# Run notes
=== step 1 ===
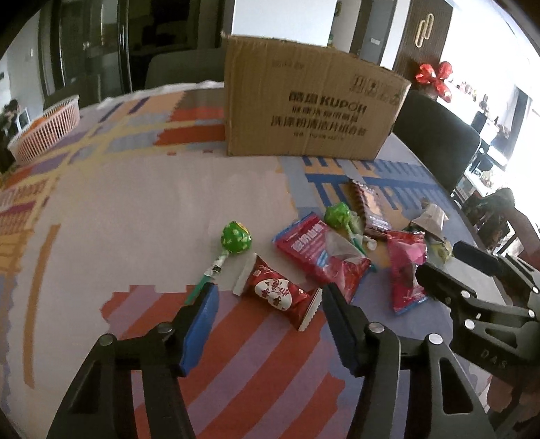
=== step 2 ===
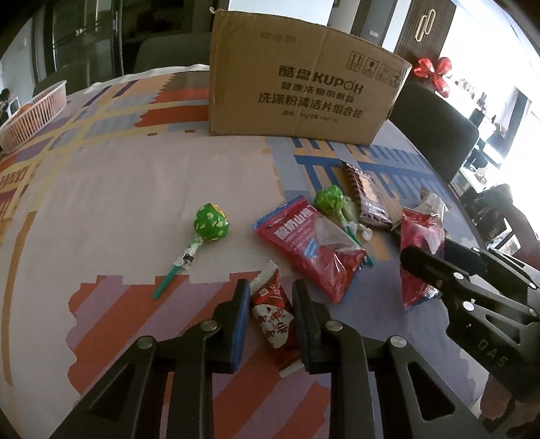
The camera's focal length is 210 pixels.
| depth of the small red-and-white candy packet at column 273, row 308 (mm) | 109 |
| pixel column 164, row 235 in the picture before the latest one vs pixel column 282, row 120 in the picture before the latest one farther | pixel column 282, row 120 in the picture before the latest one |
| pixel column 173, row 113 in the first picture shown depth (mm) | 355 |
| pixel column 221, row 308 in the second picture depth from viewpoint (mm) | 92 |
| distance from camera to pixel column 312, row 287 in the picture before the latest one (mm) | 160 |
